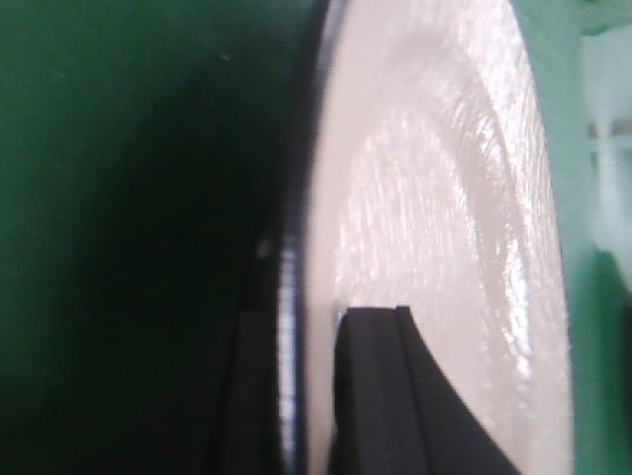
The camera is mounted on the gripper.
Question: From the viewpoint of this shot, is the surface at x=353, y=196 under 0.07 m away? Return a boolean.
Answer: False

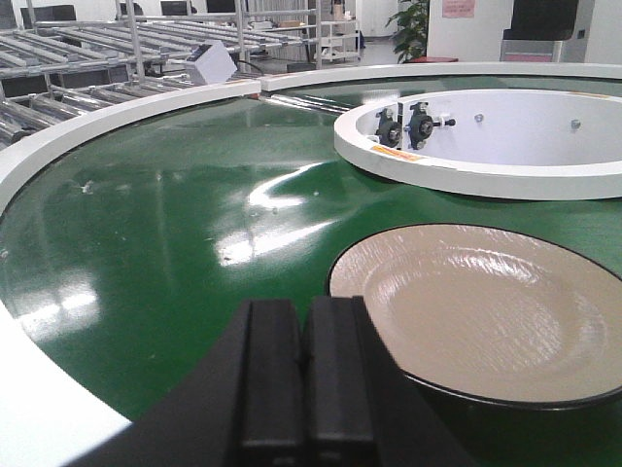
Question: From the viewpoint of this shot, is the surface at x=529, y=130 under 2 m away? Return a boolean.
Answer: True

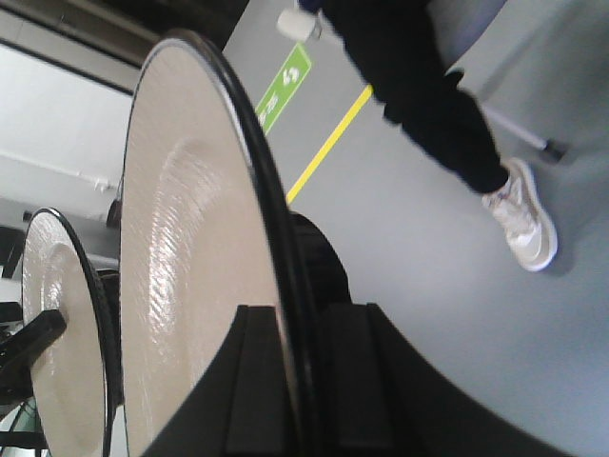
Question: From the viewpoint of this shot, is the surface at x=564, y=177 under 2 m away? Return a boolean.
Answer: True

